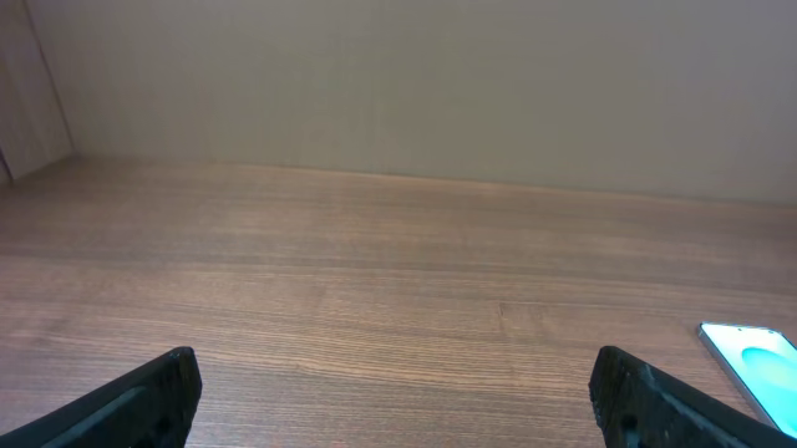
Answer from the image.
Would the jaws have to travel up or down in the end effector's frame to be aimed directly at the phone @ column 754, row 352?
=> Down.
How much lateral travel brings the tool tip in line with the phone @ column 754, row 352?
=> Right: 30 cm.
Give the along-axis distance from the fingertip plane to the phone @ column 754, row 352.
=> Approximately 18 cm.
